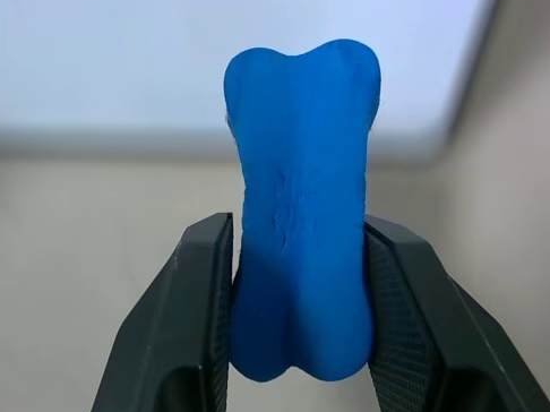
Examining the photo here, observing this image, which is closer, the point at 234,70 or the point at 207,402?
the point at 207,402

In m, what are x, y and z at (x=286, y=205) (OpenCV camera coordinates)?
(0.002, 0.000, 0.087)

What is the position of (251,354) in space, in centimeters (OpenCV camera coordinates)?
(-0.4, 2.7, 8.4)

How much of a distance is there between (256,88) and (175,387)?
60mm

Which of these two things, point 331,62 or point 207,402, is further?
point 331,62

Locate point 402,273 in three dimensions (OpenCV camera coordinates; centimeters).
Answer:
(2.1, 1.1, 7.7)

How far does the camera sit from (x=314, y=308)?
0.274 feet

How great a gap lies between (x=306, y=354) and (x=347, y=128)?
44mm

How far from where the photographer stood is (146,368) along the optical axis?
6.1 centimetres

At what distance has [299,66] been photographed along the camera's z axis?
0.094 m

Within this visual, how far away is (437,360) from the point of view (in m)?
0.065

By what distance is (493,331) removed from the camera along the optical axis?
0.069 m

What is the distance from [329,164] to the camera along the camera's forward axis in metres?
0.089

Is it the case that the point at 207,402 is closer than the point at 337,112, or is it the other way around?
the point at 207,402

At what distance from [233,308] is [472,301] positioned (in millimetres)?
41

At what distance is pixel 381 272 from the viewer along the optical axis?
3.27 inches

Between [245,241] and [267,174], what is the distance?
0.014m

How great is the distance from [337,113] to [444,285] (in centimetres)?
3.8

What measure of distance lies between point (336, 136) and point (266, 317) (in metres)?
0.038

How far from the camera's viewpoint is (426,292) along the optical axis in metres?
0.072

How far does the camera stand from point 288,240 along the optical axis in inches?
3.38
